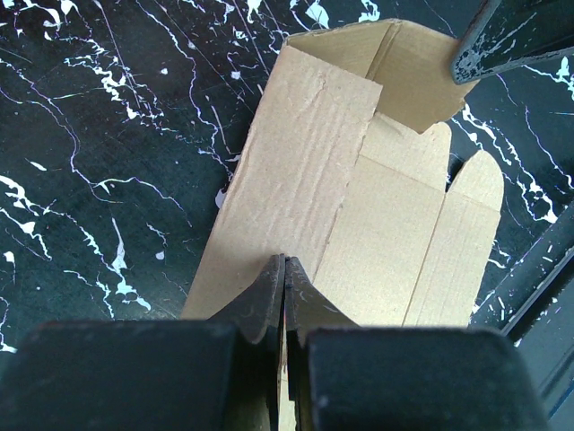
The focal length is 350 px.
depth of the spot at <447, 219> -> Looks like 0.270 meters.
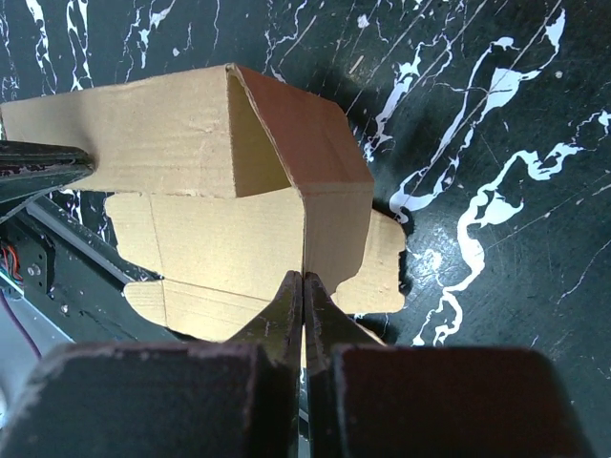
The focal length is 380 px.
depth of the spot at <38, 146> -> Looks like 0.169 meters.
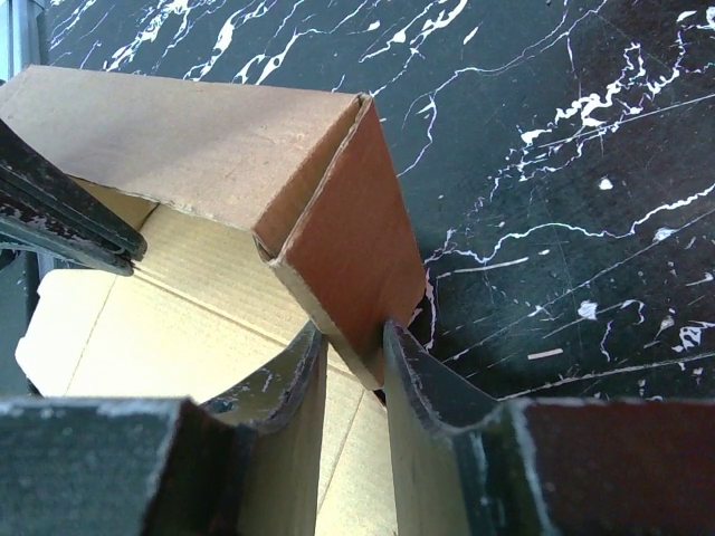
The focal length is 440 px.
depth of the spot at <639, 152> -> Looks like 0.161 meters.
